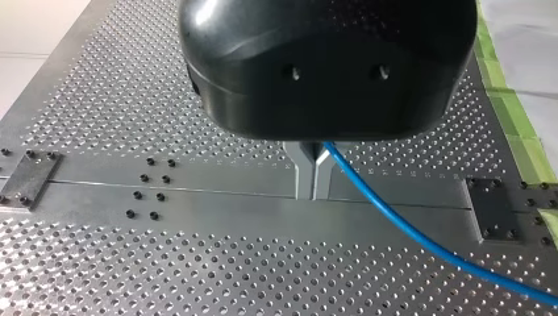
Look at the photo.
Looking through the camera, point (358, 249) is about 49.3 cm away.
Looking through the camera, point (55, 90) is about 67.6 cm away.
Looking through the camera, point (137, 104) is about 65.7 cm away.
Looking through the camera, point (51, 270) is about 46.7 cm away.
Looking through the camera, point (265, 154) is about 59.1 cm away.
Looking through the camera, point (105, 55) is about 74.2 cm away.
